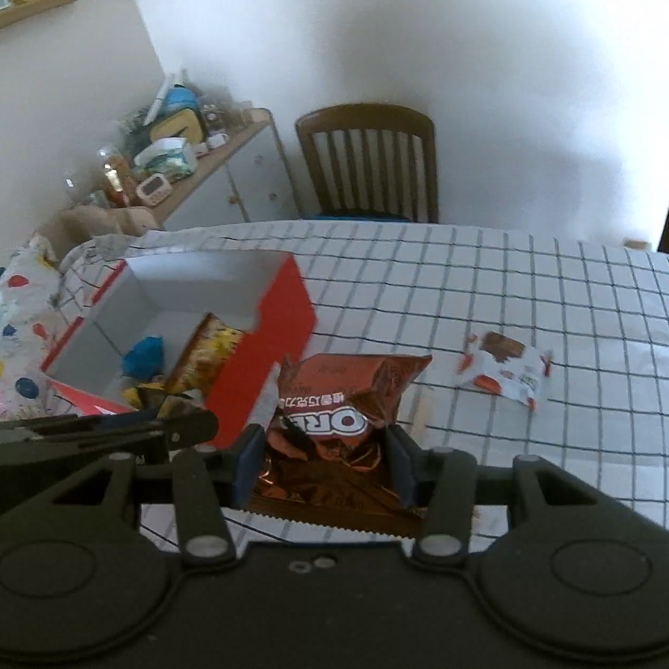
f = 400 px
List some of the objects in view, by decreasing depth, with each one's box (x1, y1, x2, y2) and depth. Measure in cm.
wooden chair: [295, 103, 438, 223]; 110.1 cm
white cabinet: [227, 126, 300, 222]; 109.6 cm
white cabinet: [163, 166, 245, 231]; 91.0 cm
white digital clock: [136, 173, 173, 208]; 79.1 cm
blue snack wrapper: [122, 336, 164, 382]; 45.0 cm
red and white box: [42, 250, 316, 448]; 36.2 cm
white snack packet: [455, 332, 552, 410]; 34.6 cm

